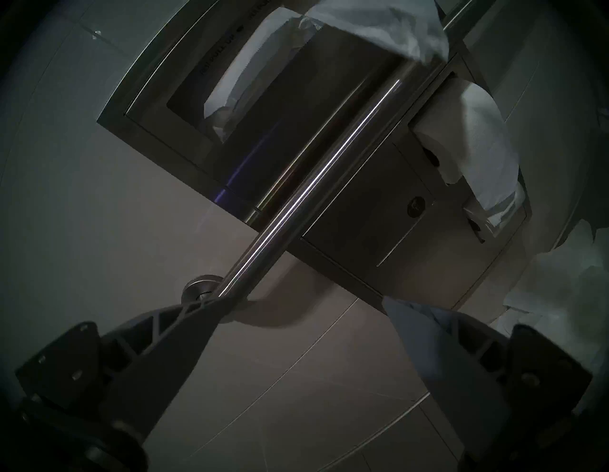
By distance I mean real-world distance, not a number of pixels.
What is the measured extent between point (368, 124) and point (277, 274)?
24.6 centimetres

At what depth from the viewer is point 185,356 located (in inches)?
3.02

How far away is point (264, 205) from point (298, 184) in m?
0.056

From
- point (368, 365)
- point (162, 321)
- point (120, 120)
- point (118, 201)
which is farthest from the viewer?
point (368, 365)

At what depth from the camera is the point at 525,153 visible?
419 mm

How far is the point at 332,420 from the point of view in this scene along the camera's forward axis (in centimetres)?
61.0

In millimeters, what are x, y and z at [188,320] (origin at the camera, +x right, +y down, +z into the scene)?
(-42, 30, 80)

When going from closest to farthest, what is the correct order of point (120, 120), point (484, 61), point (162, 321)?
point (162, 321), point (120, 120), point (484, 61)

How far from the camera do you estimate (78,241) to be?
0.847 feet

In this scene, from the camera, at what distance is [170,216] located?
11.22 inches

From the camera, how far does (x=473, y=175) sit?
1.041 ft

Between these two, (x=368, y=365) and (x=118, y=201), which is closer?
(x=118, y=201)

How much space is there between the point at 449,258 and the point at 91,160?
0.619m

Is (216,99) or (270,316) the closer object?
(216,99)

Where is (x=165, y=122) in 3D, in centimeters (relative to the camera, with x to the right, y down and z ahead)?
(-15.6, -12.9, 23.8)

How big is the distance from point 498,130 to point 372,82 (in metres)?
0.207

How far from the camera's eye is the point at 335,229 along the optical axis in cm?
35.5

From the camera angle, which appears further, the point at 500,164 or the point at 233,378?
the point at 233,378

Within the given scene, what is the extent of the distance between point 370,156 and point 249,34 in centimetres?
22.1

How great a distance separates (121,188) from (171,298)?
172mm

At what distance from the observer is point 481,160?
1.015 ft

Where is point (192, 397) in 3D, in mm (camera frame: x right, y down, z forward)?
(-231, 332, 427)

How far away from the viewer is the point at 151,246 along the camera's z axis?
0.293 m
